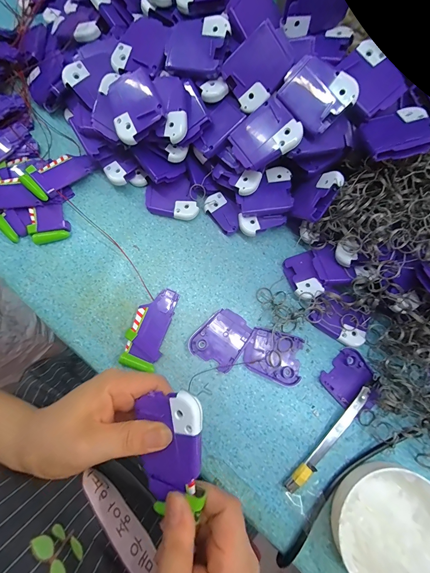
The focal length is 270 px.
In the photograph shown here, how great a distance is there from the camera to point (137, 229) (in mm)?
323

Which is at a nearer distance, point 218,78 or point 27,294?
point 218,78

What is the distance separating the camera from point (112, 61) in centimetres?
28.0

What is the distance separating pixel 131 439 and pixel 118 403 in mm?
28

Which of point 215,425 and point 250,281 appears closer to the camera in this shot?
point 215,425

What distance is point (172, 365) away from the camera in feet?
0.960

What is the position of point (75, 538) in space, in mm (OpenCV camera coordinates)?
(-108, 194, 210)

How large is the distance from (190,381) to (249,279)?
5.12 inches

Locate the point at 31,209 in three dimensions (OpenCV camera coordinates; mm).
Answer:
(-212, -89, 314)

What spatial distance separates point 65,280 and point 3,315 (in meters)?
0.448

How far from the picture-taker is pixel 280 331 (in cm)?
29.8

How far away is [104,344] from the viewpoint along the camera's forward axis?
11.66 inches

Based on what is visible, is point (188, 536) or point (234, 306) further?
point (234, 306)

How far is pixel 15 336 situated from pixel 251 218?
25.23 inches

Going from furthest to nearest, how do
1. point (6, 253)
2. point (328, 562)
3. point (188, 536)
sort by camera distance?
point (6, 253), point (328, 562), point (188, 536)

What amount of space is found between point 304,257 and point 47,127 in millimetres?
360

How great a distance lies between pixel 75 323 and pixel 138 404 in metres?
0.142

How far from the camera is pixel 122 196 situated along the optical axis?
333 mm

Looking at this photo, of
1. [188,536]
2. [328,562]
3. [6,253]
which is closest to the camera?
[188,536]

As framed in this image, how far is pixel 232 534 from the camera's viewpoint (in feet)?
0.586

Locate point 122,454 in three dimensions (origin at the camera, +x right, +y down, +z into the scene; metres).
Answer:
(-0.063, 0.114, 0.185)

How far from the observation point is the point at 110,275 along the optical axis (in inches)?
12.21

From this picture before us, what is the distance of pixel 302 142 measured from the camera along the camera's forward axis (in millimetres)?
265
